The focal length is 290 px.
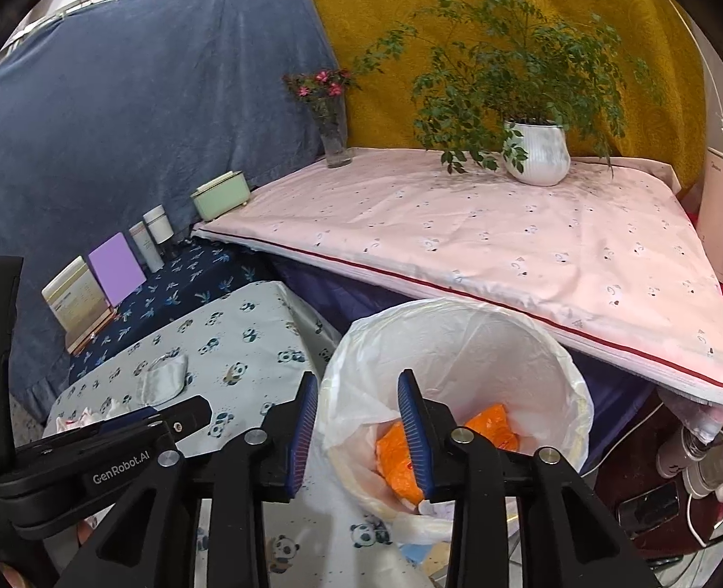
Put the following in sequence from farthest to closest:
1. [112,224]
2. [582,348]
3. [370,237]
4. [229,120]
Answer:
[229,120], [112,224], [370,237], [582,348]

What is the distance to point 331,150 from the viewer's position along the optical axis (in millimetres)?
1036

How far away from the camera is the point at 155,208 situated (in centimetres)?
83.0

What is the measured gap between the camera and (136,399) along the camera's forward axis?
332 millimetres

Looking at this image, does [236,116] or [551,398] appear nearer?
[551,398]

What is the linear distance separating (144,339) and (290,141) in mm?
967

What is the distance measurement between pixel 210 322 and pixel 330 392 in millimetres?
290

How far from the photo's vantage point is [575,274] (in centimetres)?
28.1

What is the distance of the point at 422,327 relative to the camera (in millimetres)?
345

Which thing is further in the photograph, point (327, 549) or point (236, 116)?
point (236, 116)

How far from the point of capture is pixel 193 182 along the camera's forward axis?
0.906 m

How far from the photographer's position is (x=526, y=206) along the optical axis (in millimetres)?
449

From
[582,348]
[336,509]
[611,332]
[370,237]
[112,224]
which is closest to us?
[336,509]

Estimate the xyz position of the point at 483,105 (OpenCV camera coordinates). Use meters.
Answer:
(0.247, -0.386, 0.477)

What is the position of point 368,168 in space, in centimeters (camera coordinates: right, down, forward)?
(2.3, -39.9, 88.7)

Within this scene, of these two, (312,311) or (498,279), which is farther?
(312,311)

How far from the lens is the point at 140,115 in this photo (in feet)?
2.163

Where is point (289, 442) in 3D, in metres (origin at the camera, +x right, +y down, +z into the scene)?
(-0.021, 0.042, 0.075)

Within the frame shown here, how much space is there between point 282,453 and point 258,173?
119.9cm

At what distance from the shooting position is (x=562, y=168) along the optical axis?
18.55 inches

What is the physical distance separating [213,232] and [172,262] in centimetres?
25.7

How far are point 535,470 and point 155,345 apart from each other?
0.564m

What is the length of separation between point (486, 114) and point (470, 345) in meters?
0.505
